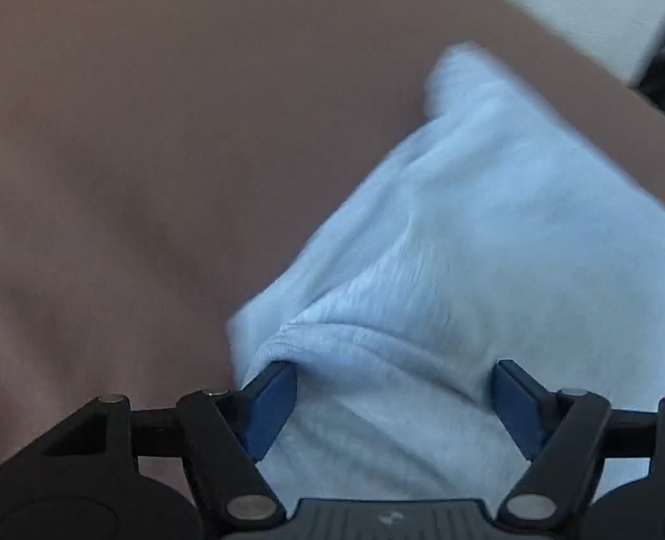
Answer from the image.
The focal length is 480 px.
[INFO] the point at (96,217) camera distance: 6.0 inches
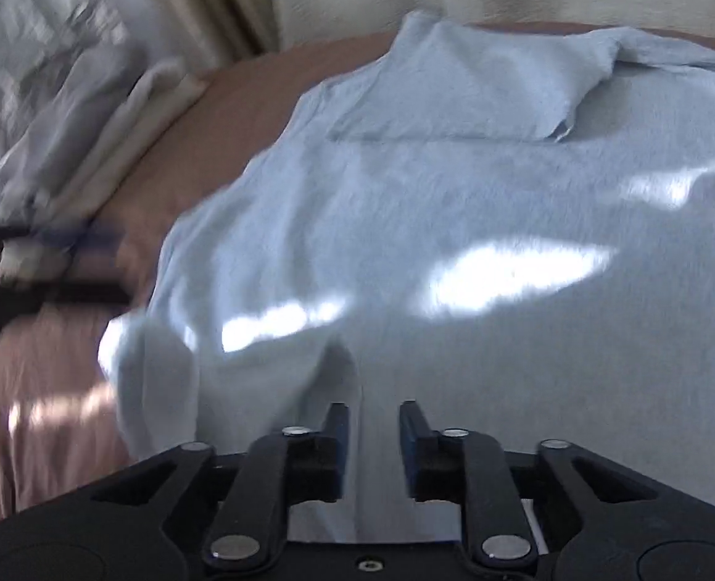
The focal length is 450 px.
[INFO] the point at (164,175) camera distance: 18.3 inches
